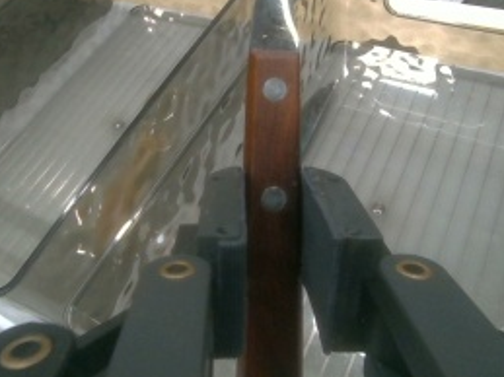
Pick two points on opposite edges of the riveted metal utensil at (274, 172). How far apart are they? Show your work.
True size ≈ 1.1 cm
Opposite edges: (246, 172), (298, 172)
Apparent size = 298 − 246 = 52 px
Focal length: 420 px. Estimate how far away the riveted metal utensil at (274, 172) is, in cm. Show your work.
Depth = focal length × true size ÷ apparent size = 420 × 1.1 ÷ 52 = 8.9 cm
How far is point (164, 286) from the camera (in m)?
0.063
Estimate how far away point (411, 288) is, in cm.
6.3
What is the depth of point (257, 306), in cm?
8.5
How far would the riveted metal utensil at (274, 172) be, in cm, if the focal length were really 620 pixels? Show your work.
Depth = focal length × true size ÷ apparent size = 620 × 1.1 ÷ 52 = 13.1 cm
